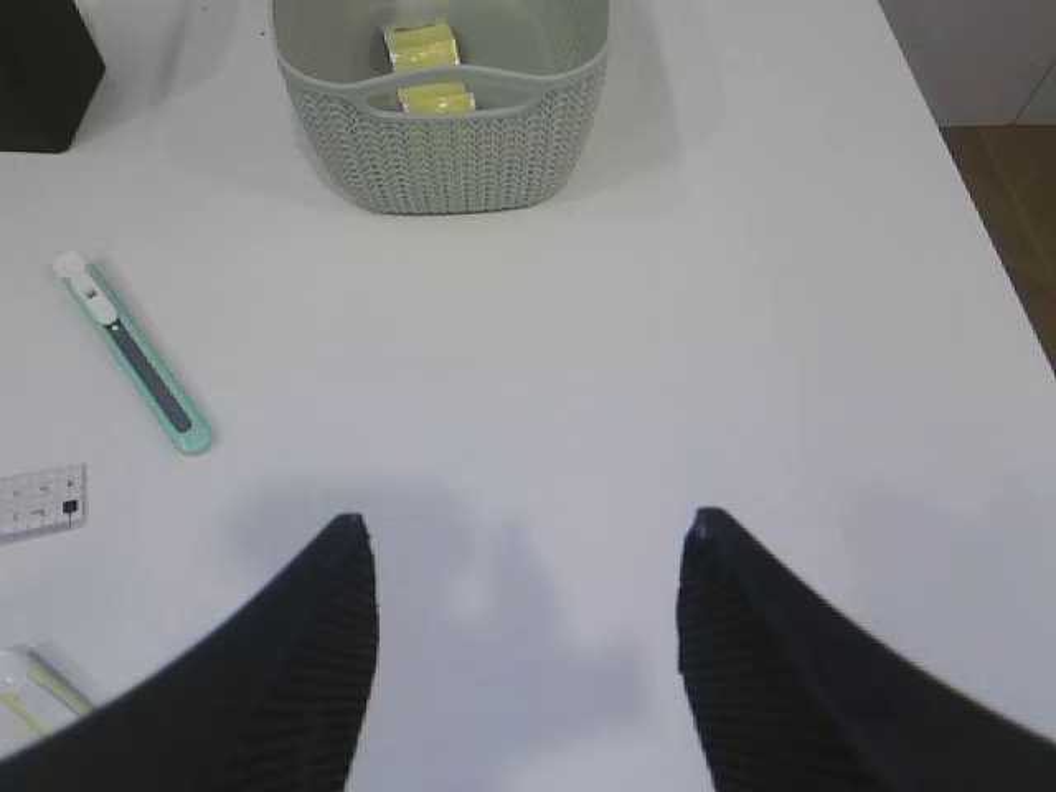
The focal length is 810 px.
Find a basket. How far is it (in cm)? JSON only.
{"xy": [446, 126], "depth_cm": 35.2}
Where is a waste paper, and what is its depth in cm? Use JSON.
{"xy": [423, 48], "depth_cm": 46.3}
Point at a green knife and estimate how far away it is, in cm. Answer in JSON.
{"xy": [134, 350], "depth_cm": 36.2}
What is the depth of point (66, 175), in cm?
42.8
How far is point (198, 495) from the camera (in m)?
0.334
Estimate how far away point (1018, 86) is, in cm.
144.6
